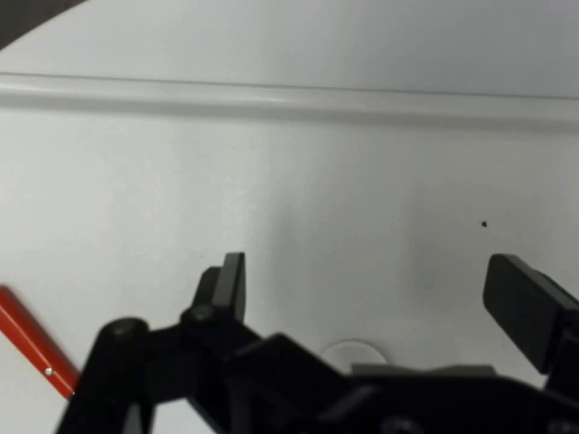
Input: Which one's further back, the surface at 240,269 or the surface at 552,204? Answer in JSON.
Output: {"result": "surface at 552,204"}
